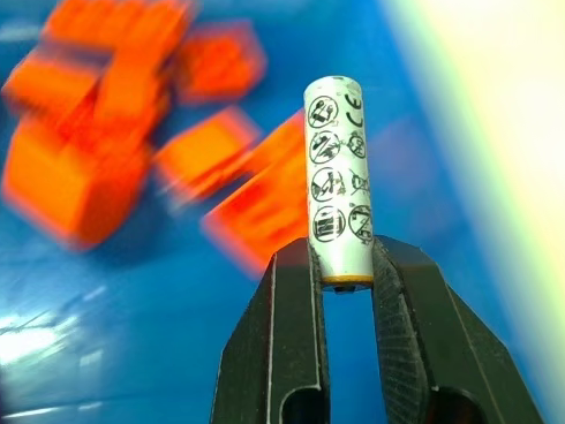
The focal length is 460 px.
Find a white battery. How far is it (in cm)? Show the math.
Location: (338, 183)
Edges: (307, 182), (368, 180)
Apparent size = √((368 - 307)² + (182 - 180)²) = 61 px
Physical size ≈ 1.4 cm
Distance = focal length · physical size / apparent size = 460 · 1.4 / 61 = 10.6 cm
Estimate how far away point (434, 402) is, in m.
0.06
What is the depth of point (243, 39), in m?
0.21
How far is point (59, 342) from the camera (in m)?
0.14
